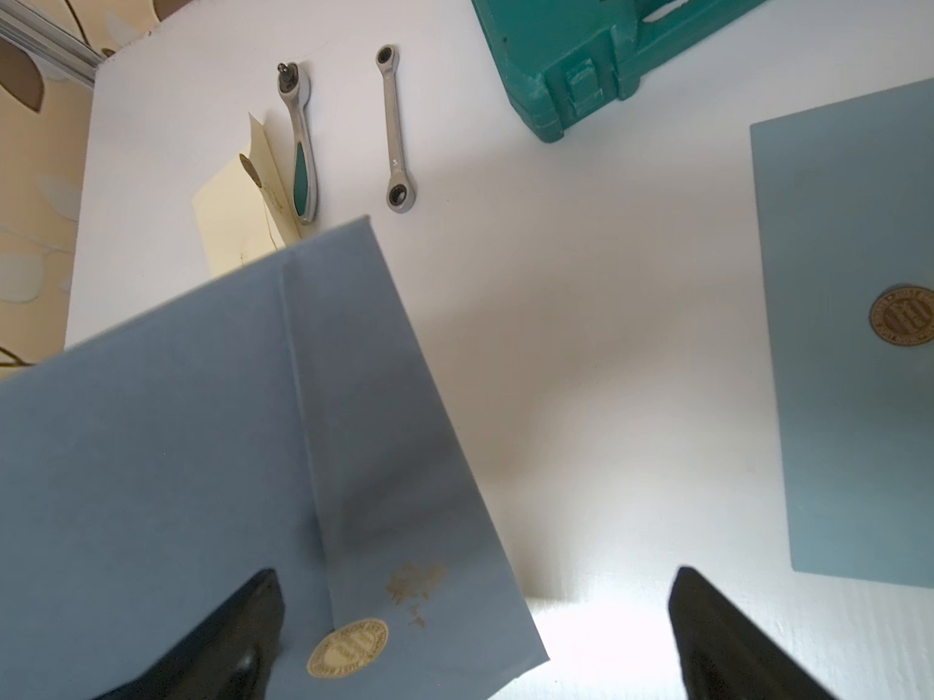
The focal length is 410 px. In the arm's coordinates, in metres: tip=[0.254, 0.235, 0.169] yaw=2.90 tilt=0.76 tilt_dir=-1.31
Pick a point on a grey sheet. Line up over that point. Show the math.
Grey sheet: pixel (917, 474)
Where the gripper would land: (588, 504)
Offset right in the image ≈ 0.146 m
Offset up in the image ≈ 0.021 m
Image right, in the arm's axes = (cos(yaw), sin(yaw)) = (cos(2.90), sin(2.90)) = (-0.971, 0.239)
Image up, in the arm's axes = (-sin(yaw), cos(yaw)) = (-0.239, -0.971)
Move = offset right · image right + offset up · image up = 0.146 · (-0.971, 0.239) + 0.021 · (-0.239, -0.971) = (-0.147, 0.015) m
Target = tip + move = (0.254, 0.235) + (-0.147, 0.015) = (0.107, 0.250) m
Length of the move = √((-0.147)² + 0.015²) = 0.148 m
Lined up before moving (within 0.02 m)? 0.148 ≥ 0.02, so no
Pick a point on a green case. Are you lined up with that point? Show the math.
Green case: pixel (573, 50)
Where the gripper would land: (588, 504)
Offset right in the image ≈ 0.011 m, after correcting for the viewing angle (in raw pixels, the point is left of the landing spot)
Offset up in the image ≈ 0.235 m
Image right, in the arm's axes = (cos(yaw), sin(yaw)) = (cos(2.90), sin(2.90)) = (-0.971, 0.239)
Image up, in the arm's axes = (-sin(yaw), cos(yaw)) = (-0.239, -0.971)
Move = offset right · image right + offset up · image up = 0.011 · (-0.971, 0.239) + 0.235 · (-0.239, -0.971) = (-0.067, -0.226) m
Target = tip + move = (0.254, 0.235) + (-0.067, -0.226) = (0.187, 0.009) m
Length of the move = √((-0.067)² + (-0.226)²) = 0.236 m
Lined up (within 0.02 m)? 0.236 ≥ 0.02, so no
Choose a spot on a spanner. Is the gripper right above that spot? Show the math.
Spanner: pixel (401, 193)
Where the gripper would land: (588, 504)
Offset right in the image ≈ -0.135 m
Offset up in the image ≈ 0.217 m
Image right, in the arm's axes = (cos(yaw), sin(yaw)) = (cos(2.90), sin(2.90)) = (-0.971, 0.239)
Image up, in the arm's axes = (-sin(yaw), cos(yaw)) = (-0.239, -0.971)
Move = offset right · image right + offset up · image up = -0.135 · (-0.971, 0.239) + 0.217 · (-0.239, -0.971) = (0.079, -0.243) m
Target = tip + move = (0.254, 0.235) + (0.079, -0.243) = (0.333, -0.008) m
Length of the move = √(0.079² + (-0.243)²) = 0.256 m
Lined up (within 0.02 m)? 0.256 ≥ 0.02, so no
